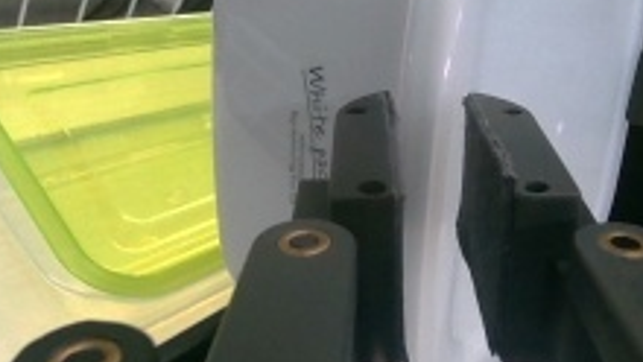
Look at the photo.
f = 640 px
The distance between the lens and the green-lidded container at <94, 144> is 0.233 m.
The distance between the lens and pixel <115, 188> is 0.226 m.
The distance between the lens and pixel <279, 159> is 0.150 m.
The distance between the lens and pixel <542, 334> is 0.083 m.
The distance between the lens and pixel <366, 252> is 0.080 m.
